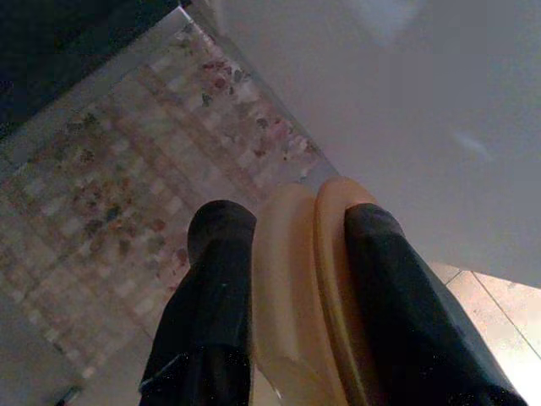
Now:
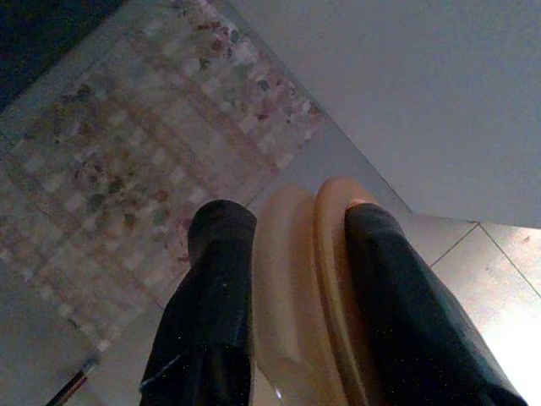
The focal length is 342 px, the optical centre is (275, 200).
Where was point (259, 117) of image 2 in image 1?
[257, 153]
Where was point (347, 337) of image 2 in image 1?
on the gripper
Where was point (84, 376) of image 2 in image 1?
[66, 404]
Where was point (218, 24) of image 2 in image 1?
[222, 64]
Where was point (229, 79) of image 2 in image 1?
[230, 115]
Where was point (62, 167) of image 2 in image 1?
[62, 192]
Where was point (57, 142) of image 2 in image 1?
[59, 167]
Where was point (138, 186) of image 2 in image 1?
[135, 214]
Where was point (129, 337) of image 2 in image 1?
[115, 365]
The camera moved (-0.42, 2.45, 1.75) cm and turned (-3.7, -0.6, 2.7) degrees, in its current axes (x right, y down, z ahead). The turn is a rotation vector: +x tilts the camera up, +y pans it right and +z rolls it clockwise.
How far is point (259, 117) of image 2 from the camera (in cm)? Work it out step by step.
Same point in image 1: (257, 153)
Lens distortion: small
Without the rotation = (257, 153) rotated by (3.7, 0.6, -2.7) degrees = (258, 131)
Parallax in y = 131 - 117 = 14 px
Pixels from centre = 131 - 200 = -69 px
Depth = (focal length · move down - pixels from centre · move ahead) / parallax = (342 · 2.45 - (-69) · 1.75) / 14 = (837.9 - (-120.75)) / 14 = 958.65 / 14 = 68.5 cm
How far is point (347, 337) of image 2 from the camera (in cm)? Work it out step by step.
Same point in image 1: it moves with the camera, so can't triangulate
Estimated depth ≈ 6.0 cm
